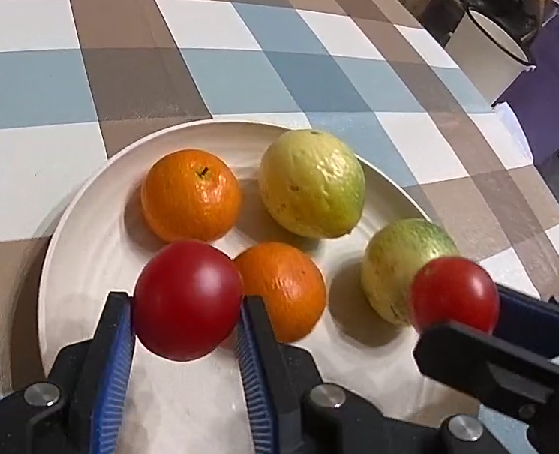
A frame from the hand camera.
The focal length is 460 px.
Please report the distance between the lens and the surface at (128, 186). Reply in plain English.
21.9 centimetres, roughly.
Who's farther from the camera here, the surface at (297, 366) or the surface at (61, 248)? Reply in plain English.
The surface at (61, 248) lies farther out.
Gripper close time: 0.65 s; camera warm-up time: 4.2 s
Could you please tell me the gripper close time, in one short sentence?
The gripper close time is 0.65 s.
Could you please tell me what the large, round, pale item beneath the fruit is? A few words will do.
A plate
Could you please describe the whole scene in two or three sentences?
A pale round plate sits on a checked cloth and holds two orange fruits and two yellowish-green ones. A black and blue gripper reaches in from the bottom with a round red item between its fingers. Another round red item is on the right, beside a dark piece of equipment.
How much further from the lens than the red tomato near (187, 311) is the surface at (350, 100)? Reply in plain English.
Approximately 26.2 centimetres.
Depth check: is the surface at (356, 25) in front of the surface at (533, 272) from the camera's point of view? (yes/no)
No
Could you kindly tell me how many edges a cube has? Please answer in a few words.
Twelve edges
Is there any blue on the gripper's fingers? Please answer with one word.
Yes
